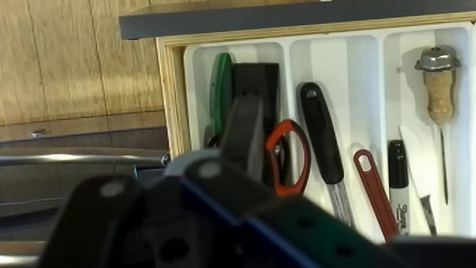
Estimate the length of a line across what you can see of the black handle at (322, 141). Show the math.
Real span: about 11.2 cm
Edges: (308, 82), (333, 183)
Span in pixels = sqrt((333 - 308)^2 + (183 - 82)^2) = 104 px
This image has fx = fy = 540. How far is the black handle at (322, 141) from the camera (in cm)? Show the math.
Distance from the camera = focal length * real span / span in pixels = 540 * 11.2 / 104 = 58.2 cm
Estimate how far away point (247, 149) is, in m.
0.13
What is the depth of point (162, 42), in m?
0.51
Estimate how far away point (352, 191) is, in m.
0.59
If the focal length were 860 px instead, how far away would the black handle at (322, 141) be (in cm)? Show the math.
Distance from the camera = focal length * real span / span in pixels = 860 * 11.2 / 104 = 92.6 cm
